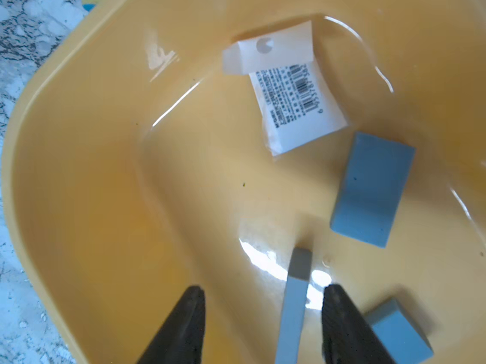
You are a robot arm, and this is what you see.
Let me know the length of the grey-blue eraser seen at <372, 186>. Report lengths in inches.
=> roughly 1.7 in
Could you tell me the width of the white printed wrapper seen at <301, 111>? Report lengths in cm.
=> roughly 3.1 cm
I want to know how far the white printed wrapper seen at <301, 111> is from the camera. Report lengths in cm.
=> roughly 12.9 cm
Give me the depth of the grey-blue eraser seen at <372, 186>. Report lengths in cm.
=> roughly 12.5 cm
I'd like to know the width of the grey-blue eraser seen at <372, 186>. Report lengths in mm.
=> roughly 25 mm
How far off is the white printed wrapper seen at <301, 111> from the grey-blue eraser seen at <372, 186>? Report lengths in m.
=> roughly 0.043 m
